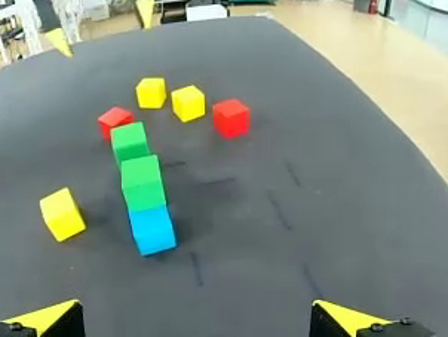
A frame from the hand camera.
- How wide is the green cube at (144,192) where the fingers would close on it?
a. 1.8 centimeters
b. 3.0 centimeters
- b
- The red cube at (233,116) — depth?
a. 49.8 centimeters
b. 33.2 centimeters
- b
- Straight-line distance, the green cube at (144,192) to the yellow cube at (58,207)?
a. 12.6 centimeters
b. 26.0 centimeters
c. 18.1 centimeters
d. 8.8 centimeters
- d
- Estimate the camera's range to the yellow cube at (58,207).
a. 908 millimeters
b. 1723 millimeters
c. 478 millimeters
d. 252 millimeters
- d
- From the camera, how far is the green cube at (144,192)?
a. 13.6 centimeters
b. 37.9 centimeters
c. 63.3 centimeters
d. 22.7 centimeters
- d
